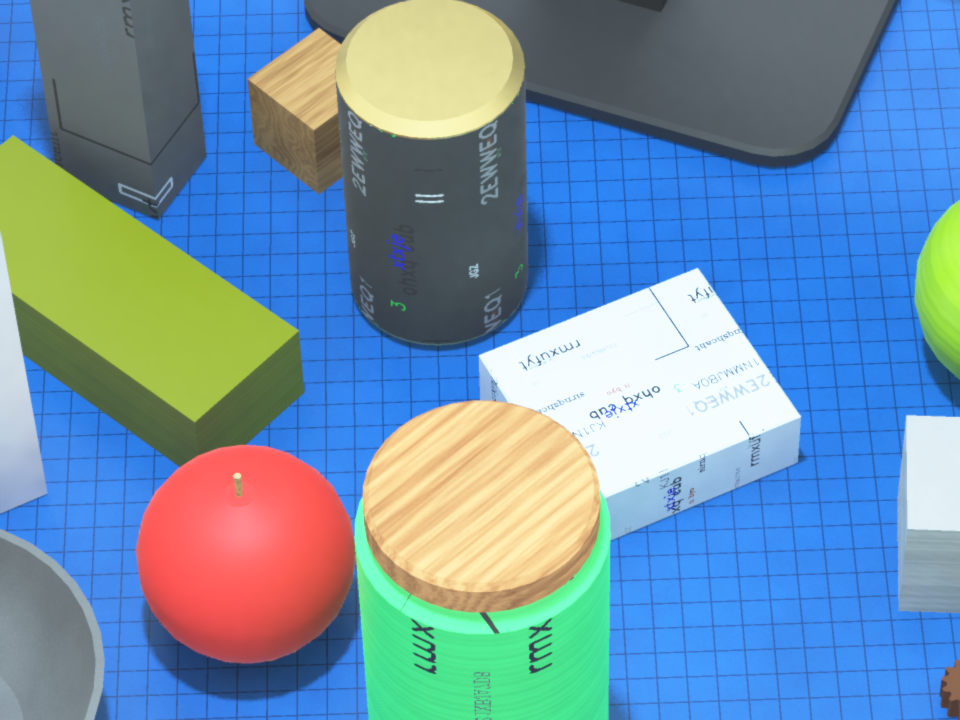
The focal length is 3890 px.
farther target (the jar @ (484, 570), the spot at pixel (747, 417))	the spot at pixel (747, 417)
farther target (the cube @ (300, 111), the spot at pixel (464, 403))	the cube @ (300, 111)
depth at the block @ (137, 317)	139 cm
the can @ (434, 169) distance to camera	135 cm
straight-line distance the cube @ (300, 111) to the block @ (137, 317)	11 cm
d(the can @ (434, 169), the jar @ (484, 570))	21 cm
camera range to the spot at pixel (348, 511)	138 cm
